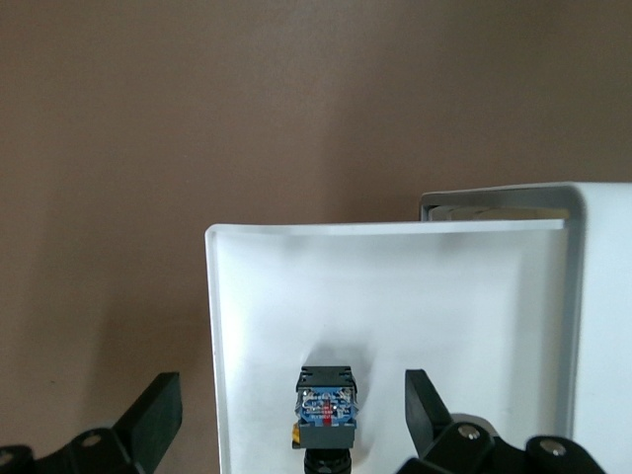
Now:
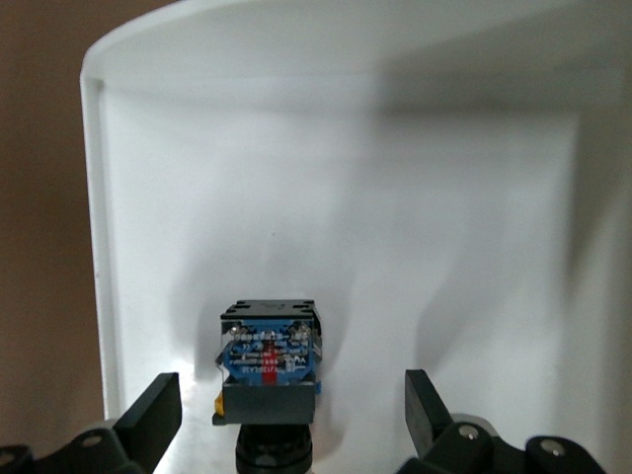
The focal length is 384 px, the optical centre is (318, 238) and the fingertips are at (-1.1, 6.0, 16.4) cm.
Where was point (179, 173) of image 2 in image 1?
[263, 287]
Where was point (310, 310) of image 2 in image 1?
[350, 379]
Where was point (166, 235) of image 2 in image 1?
[256, 326]
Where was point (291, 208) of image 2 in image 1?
[336, 309]
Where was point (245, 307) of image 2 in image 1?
[309, 375]
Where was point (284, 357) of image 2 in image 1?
[336, 409]
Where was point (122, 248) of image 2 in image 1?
[228, 334]
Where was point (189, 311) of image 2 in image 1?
[270, 374]
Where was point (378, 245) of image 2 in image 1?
[392, 330]
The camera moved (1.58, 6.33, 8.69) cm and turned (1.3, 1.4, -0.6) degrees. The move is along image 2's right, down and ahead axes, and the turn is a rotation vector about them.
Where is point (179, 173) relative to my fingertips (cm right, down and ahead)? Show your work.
Match in image 1: (263, 287)
Lens distortion: small
Without the rotation = (263, 287) rotated by (-1.3, -1.4, 0.6) degrees = (253, 295)
Shift in y = 295 - 173 = 122 px
Pixels from centre = 295 - 238 = 57 px
Depth = (focal length × move down - pixels from centre × move ahead) / shift = (384 × 6.33 - 57 × 8.69) / 122 = (2430.72 - 495.33) / 122 = 1935.39 / 122 = 15.9 cm
Right of the camera = (x - centre x) × depth / focal length = (179 - 318) × 15.9 / 384 = -5.8 cm
Down from the camera = (y - centre y) × depth / focal length = (173 - 238) × 15.9 / 384 = -2.7 cm
From the fingertips = (right, down, depth) - fingertips = (-5.8, -2.7, 15.9) - (-1.1, 6.0, 16.4) = (-4.7, -8.7, -0.5) cm
Between the fingers? no
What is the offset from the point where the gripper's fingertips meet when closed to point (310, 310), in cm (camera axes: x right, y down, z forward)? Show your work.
Match in image 1: (350, 379)
Lens distortion: small
Without the rotation = (350, 379) rotated by (-1.3, -1.4, 0.6) degrees = (339, 389)
Shift in y = 389 - 310 = 79 px
Pixels from centre = 389 - 238 = 151 px
Depth = (focal length × move down - pixels from centre × move ahead) / shift = (384 × 6.33 - 151 × 8.69) / 79 = (2430.72 - 1312.19) / 79 = 1118.53 / 79 = 14.2 cm
Right of the camera = (x - centre x) × depth / focal length = (310 - 318) × 14.2 / 384 = -0.3 cm
Down from the camera = (y - centre y) × depth / focal length = (310 - 238) × 14.2 / 384 = 2.7 cm
From the fingertips = (right, down, depth) - fingertips = (-0.3, 2.7, 14.2) - (-1.1, 6.0, 16.4) = (0.8, -3.3, -2.2) cm
Between the fingers? no
